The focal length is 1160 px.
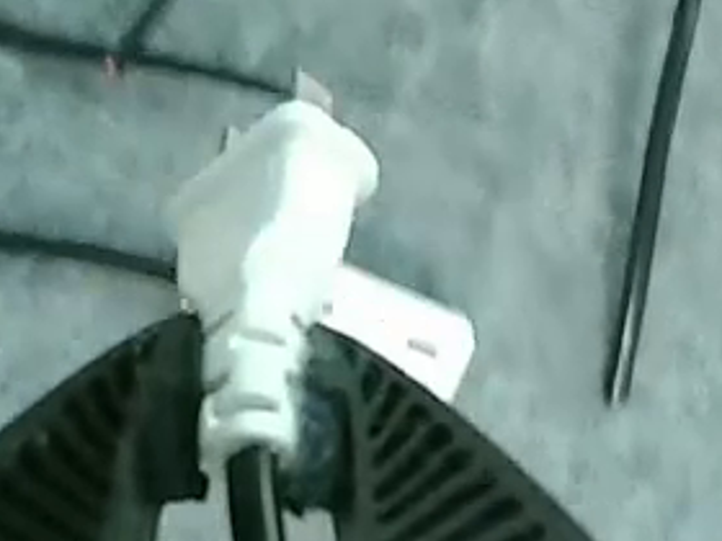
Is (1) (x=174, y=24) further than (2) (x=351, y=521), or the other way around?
(1) (x=174, y=24)

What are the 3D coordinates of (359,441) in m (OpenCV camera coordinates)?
(0.000, 0.016, 0.112)

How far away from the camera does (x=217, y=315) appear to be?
4.93 inches

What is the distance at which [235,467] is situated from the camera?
11.6cm

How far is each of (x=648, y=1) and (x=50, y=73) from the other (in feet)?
0.431

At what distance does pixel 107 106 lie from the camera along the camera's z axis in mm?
242

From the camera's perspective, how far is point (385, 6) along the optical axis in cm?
24.8

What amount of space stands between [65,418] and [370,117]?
0.149m

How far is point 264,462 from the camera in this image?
11.6 cm

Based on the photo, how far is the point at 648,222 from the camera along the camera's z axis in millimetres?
249

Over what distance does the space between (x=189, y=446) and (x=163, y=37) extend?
0.472 feet

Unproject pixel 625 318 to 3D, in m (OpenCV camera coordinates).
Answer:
(0.056, 0.010, 0.250)

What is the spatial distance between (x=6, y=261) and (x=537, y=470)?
0.119 metres

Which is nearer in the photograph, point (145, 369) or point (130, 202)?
point (145, 369)

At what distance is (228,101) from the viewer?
245mm

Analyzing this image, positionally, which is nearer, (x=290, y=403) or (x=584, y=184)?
(x=290, y=403)

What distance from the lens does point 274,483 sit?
0.116 m
